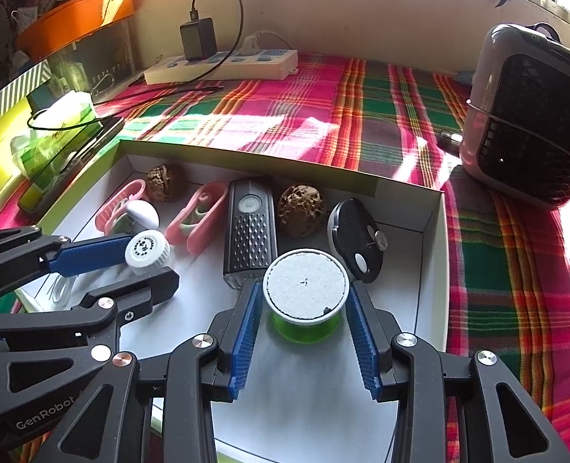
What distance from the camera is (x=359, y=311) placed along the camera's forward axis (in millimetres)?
93

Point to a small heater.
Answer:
(535, 116)

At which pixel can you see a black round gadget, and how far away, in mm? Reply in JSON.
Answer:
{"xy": [354, 239], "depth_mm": 124}

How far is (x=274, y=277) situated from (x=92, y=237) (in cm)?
15.7

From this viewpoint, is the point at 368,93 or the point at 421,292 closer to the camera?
the point at 421,292

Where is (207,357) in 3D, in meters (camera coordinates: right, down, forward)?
(-0.024, 0.038, 0.075)

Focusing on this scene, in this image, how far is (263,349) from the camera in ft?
0.398

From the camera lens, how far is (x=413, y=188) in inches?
5.37

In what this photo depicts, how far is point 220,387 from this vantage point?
66 mm

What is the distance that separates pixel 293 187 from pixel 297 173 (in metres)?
0.012

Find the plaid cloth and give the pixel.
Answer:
[549,277]

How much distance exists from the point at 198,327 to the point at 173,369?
0.217 feet

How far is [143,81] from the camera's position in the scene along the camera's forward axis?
1.334 ft

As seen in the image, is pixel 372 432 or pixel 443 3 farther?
pixel 443 3

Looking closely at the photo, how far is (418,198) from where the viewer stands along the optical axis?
13.9cm

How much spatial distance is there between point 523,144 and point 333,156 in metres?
0.149

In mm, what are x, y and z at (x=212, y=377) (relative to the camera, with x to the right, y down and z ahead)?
(-21, 41, 68)

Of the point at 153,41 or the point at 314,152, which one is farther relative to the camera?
the point at 153,41

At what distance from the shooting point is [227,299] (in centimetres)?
13.9

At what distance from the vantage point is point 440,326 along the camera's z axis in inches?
3.54
